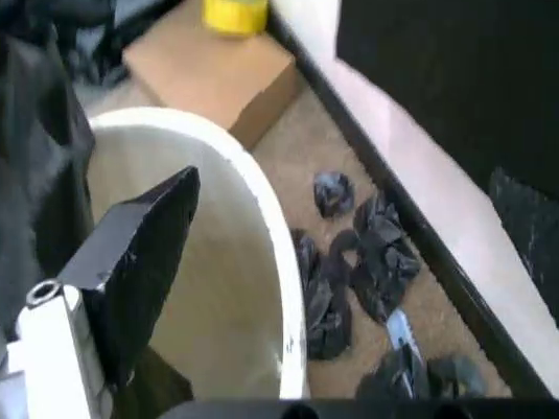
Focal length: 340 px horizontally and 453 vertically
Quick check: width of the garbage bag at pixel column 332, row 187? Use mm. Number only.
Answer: 60
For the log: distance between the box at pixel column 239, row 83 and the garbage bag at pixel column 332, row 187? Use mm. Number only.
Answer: 200
